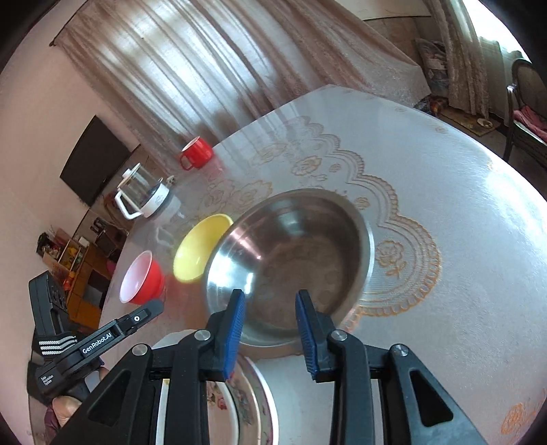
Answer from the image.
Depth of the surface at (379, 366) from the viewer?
It's roughly 6.3 cm from the lens.
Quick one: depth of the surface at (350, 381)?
Estimated at 5.2 cm.
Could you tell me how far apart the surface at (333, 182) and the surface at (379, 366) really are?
It's about 26.0 cm.
